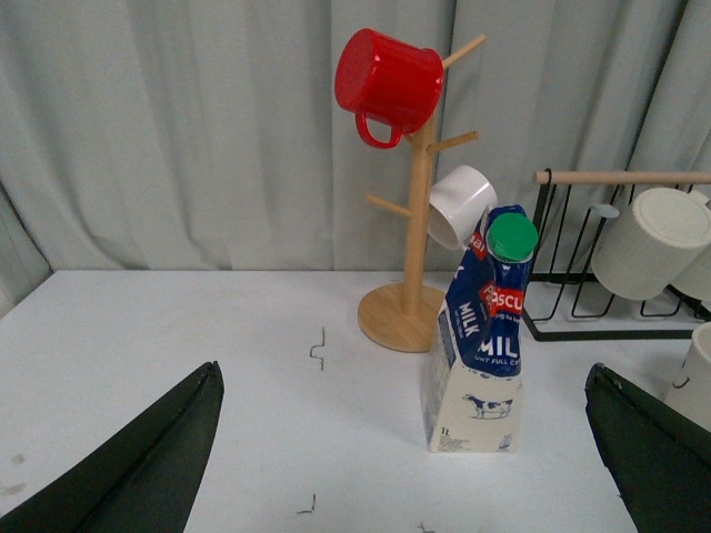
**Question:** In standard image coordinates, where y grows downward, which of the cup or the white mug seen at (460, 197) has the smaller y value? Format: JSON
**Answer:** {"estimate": "the cup"}

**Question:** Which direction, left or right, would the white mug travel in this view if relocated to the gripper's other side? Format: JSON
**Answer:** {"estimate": "left"}

